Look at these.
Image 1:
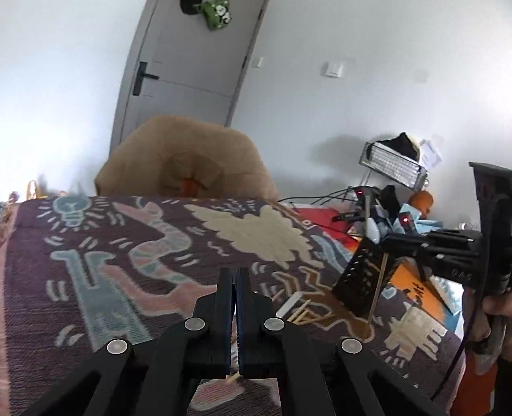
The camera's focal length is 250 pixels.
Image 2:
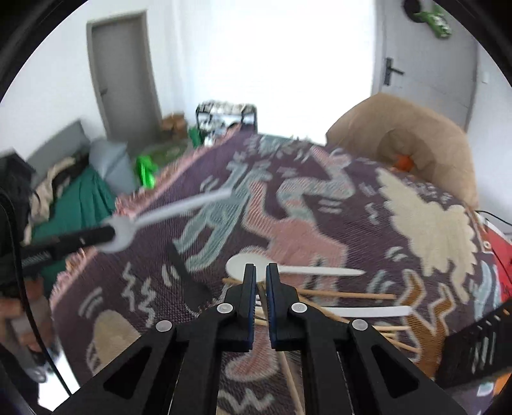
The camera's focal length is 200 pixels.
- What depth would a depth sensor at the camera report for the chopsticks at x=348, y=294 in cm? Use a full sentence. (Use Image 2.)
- The camera sees the chopsticks at x=348, y=294 at a depth of 18.3 cm.
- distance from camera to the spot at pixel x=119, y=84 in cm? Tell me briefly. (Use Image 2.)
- The depth of the spot at pixel x=119, y=84 is 139.9 cm.
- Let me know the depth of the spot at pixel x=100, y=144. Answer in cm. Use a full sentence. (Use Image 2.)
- Looking through the camera, the spot at pixel x=100, y=144 is about 118.0 cm away.
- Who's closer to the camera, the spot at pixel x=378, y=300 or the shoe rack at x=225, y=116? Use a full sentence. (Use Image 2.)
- Looking at the spot at pixel x=378, y=300 and the shoe rack at x=225, y=116, the camera sits closer to the spot at pixel x=378, y=300.
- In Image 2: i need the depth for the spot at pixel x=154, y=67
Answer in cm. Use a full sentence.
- The z-distance from the camera to the spot at pixel x=154, y=67 is 163.6 cm.
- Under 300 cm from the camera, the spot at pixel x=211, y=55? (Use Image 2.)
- yes
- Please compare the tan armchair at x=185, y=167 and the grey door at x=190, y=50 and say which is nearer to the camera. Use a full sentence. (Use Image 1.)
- Of the grey door at x=190, y=50 and the tan armchair at x=185, y=167, the one nearer the lens is the tan armchair.
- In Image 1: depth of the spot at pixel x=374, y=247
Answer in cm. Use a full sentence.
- The spot at pixel x=374, y=247 appears at a camera distance of 36.0 cm.
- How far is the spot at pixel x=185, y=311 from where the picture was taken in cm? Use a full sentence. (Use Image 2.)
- Relative to the camera, the spot at pixel x=185, y=311 sits at a depth of 18.0 cm.
